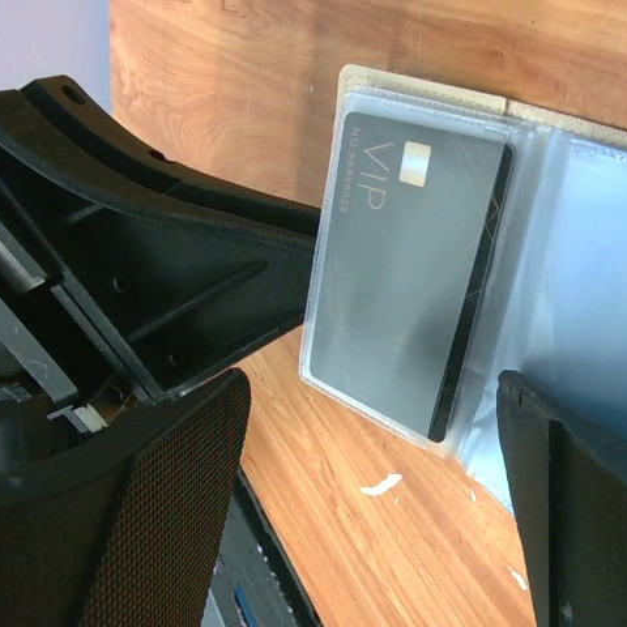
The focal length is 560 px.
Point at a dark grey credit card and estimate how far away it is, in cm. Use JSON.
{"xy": [423, 176], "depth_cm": 15.2}
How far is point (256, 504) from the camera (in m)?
0.36
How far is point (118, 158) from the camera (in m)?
0.18
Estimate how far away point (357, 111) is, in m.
0.16
